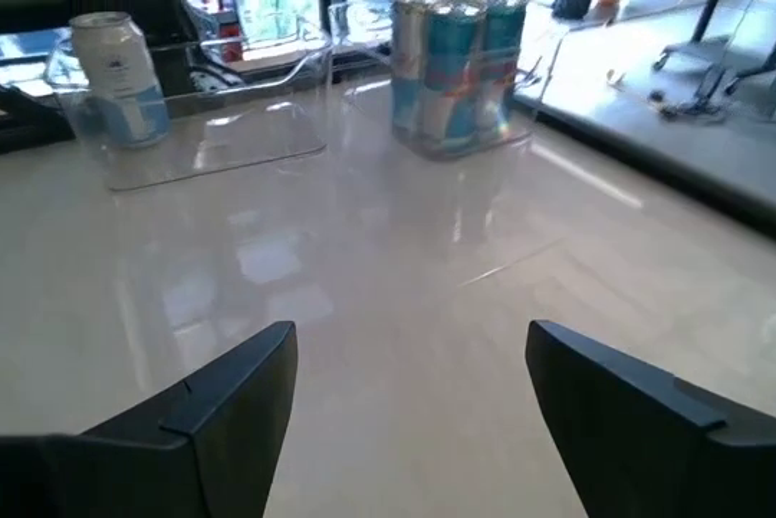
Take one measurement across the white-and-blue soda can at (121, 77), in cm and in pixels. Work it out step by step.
Real size ≈ 5.6 cm
Endpoints: (91, 87), (152, 67)
Size in pixels = sqrt((152 - 91)^2 + (87 - 67)^2) = 64 px
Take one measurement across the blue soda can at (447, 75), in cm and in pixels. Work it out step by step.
Real size ≈ 4.8 cm
Endpoints: (424, 74), (474, 77)
Size in pixels = sqrt((474 - 424)^2 + (77 - 74)^2) = 50 px
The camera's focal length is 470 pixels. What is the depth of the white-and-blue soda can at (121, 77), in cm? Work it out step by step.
Distance = focal length * real size / size in pixels = 470 * 5.6 / 64 = 41.1 cm
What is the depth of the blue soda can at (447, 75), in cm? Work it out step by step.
Distance = focal length * real size / size in pixels = 470 * 4.8 / 50 = 45.1 cm
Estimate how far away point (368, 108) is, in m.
0.602
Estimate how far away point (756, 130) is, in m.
2.592
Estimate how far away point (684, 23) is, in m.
4.125
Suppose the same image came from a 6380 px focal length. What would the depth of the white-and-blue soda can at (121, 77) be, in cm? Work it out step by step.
Distance = focal length * real size / size in pixels = 6380 * 5.6 / 64 = 558.2 cm
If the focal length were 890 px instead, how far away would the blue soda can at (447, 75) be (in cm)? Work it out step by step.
Distance = focal length * real size / size in pixels = 890 * 4.8 / 50 = 85.4 cm
